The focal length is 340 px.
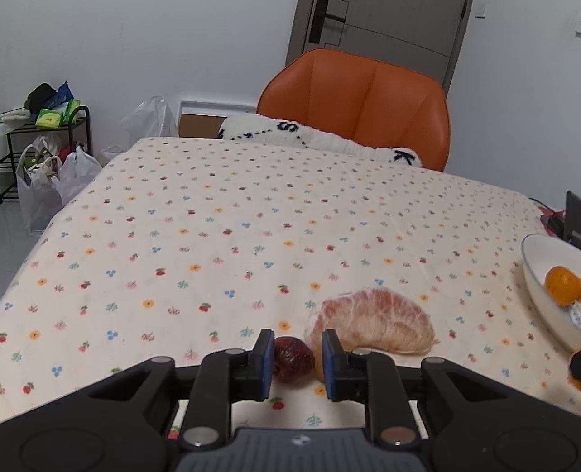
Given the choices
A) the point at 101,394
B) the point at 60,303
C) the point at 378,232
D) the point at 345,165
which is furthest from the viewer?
the point at 345,165

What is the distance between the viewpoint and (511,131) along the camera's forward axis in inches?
45.01

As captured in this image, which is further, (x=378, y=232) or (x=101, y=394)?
(x=378, y=232)

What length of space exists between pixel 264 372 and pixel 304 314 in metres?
0.116

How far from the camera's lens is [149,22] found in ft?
4.238

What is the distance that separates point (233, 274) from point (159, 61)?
1595mm

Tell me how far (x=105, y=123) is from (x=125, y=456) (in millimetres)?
1889

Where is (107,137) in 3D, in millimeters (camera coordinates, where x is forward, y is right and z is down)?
(1584, -990, -547)

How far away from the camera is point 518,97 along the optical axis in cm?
107.9

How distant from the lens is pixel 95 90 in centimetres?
143.1

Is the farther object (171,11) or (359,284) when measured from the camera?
(171,11)

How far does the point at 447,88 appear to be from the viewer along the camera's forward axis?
158.9 cm

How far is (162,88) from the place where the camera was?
149.7cm

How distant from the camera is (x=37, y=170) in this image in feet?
3.850

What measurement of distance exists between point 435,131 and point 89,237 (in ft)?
2.345

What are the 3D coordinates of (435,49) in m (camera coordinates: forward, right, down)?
(1.472, 0.756, -1.008)

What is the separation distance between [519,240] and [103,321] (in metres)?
0.472

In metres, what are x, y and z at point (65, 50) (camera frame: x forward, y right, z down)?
(1.265, -1.173, -0.991)

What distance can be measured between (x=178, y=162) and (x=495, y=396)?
0.396 metres

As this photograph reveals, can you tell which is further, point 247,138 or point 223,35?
point 223,35

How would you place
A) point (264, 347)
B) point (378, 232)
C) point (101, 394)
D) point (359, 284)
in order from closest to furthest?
point (101, 394), point (264, 347), point (359, 284), point (378, 232)

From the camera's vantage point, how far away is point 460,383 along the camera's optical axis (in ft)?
0.267

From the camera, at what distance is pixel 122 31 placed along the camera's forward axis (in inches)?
50.70
